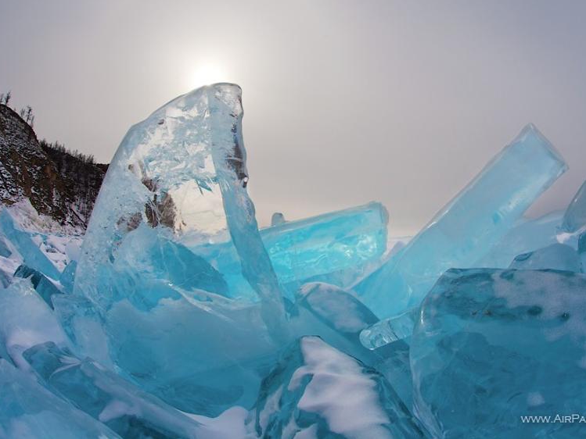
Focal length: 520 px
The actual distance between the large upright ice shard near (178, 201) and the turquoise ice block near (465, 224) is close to 1.32 m.
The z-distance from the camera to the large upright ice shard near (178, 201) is 2.20 m.
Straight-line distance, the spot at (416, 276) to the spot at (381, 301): 0.23 m.
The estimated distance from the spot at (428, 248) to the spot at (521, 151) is 0.63 m.
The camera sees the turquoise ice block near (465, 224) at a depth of 2.45 m.
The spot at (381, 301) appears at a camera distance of 2.61 m.
